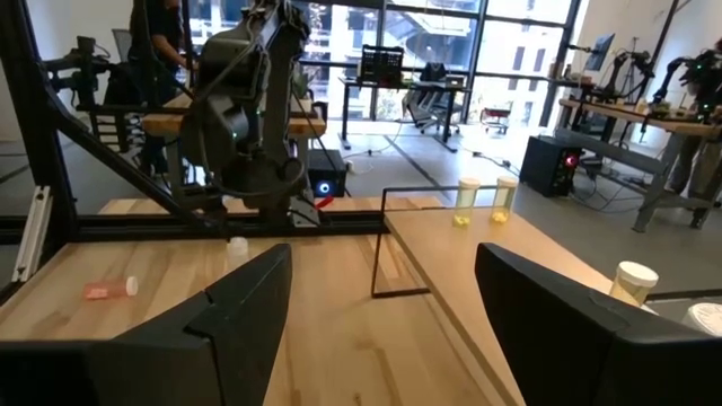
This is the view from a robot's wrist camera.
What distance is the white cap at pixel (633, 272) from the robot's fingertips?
Around 0.276 m

